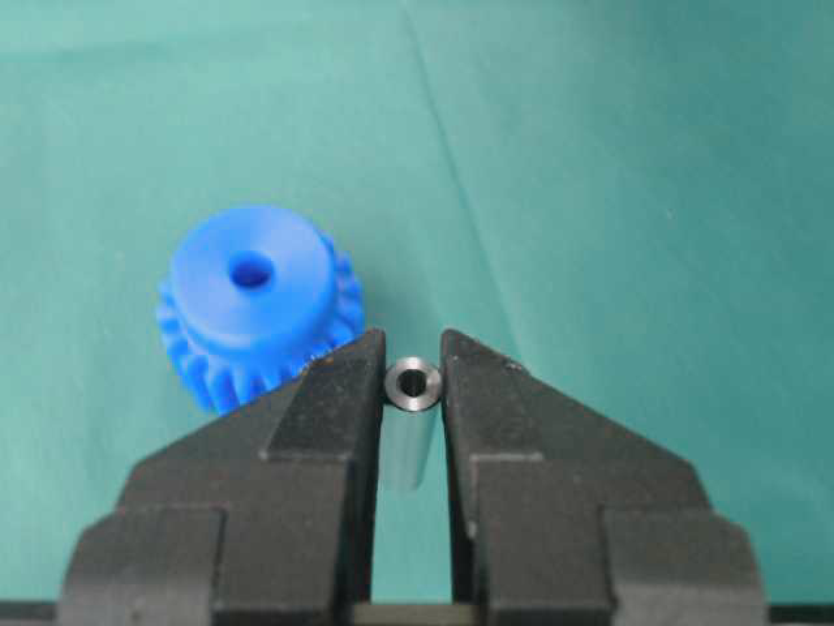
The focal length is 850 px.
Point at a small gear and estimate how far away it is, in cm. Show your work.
Position in the image: (258, 294)
Endpoints: (162, 343), (343, 253)
Size in pixels = √((343 - 162)² + (343 - 253)²) = 202 px
Actual size ≈ 6.4 cm
Distance from the camera = focal length × actual size / size in pixels = 850 × 6.4 / 202 = 26.9 cm
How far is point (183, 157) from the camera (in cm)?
33.7
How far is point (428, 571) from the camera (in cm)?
25.5
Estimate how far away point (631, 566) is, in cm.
7.8
